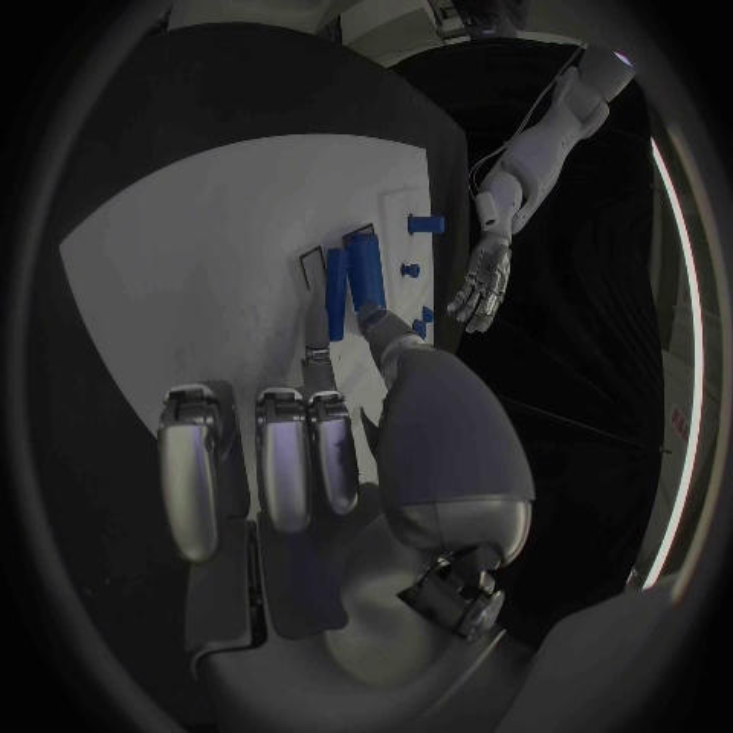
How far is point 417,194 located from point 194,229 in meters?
0.268

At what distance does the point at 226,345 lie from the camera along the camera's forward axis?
0.104m

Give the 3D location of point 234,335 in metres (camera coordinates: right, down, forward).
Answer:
(-0.075, -0.014, 0.107)

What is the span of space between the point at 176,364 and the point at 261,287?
0.203 feet

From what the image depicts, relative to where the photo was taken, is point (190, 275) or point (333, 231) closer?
point (190, 275)

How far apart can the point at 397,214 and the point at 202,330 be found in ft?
0.693

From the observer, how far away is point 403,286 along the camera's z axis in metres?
0.249

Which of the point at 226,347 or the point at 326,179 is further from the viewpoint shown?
the point at 326,179

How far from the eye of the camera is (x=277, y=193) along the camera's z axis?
108 mm

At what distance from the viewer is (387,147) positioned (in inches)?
7.07

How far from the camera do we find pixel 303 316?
14.5cm

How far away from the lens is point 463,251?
1.702 feet

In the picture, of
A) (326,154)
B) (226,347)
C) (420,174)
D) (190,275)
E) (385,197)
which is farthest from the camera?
(420,174)

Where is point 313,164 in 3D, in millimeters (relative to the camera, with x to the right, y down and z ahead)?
(-35, -119, 122)

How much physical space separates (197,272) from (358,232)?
4.45 inches

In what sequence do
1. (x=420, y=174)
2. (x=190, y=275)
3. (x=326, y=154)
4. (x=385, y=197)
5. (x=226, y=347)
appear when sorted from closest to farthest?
(x=190, y=275)
(x=226, y=347)
(x=326, y=154)
(x=385, y=197)
(x=420, y=174)

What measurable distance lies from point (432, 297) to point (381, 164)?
21.3cm

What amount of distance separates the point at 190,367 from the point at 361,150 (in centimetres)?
19.8

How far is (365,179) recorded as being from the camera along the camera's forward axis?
16.5 centimetres

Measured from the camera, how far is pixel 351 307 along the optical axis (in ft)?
0.560

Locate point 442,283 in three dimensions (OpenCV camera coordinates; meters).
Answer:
(0.168, -0.138, 0.397)

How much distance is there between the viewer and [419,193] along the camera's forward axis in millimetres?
247

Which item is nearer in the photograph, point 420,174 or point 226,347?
point 226,347
